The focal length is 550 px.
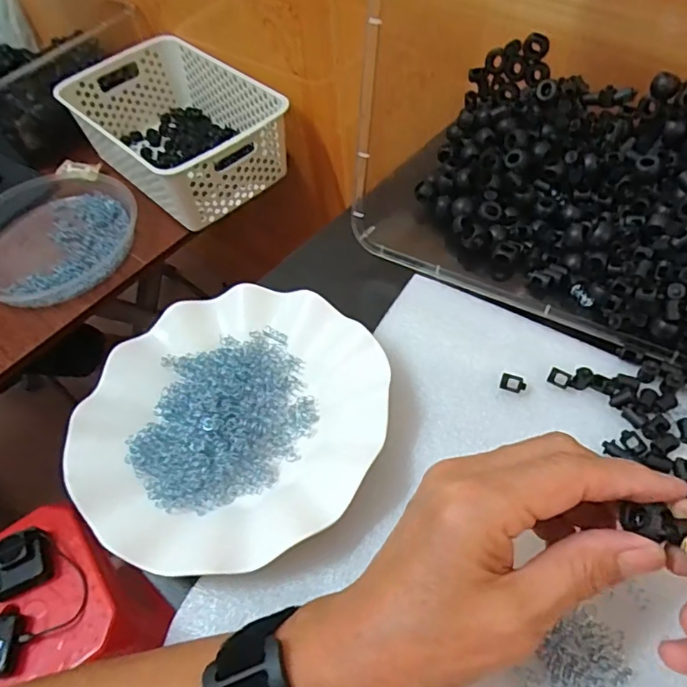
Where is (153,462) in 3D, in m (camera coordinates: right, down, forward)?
(-0.110, 0.069, 0.320)

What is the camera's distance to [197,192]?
0.708 m

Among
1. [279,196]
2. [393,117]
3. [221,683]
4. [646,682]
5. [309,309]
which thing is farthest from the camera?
[279,196]

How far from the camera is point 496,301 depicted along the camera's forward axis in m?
0.375

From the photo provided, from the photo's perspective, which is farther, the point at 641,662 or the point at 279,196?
the point at 279,196

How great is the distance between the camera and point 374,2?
30.6cm

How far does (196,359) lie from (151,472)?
77 mm

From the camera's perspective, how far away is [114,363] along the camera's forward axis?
1.169ft

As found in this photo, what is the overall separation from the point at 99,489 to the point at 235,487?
7.6cm

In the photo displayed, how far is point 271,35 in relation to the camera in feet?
2.291

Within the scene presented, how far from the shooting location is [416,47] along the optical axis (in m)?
0.563

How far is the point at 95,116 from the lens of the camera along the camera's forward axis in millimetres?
834

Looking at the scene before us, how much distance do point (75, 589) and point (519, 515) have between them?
74.9 centimetres

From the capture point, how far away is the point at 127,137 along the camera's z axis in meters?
0.877

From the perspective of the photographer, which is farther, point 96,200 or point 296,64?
point 96,200

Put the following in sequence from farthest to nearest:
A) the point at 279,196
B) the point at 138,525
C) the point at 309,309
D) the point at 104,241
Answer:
the point at 279,196 > the point at 104,241 > the point at 309,309 > the point at 138,525

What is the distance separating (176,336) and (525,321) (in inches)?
9.15

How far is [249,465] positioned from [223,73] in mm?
678

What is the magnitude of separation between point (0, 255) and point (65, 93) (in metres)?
0.252

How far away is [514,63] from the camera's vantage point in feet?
1.354

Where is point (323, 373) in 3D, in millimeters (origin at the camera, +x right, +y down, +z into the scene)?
(-12, 19, 346)

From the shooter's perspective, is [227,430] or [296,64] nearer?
[227,430]

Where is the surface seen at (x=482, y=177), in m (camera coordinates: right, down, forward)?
(0.101, -0.120, 0.399)
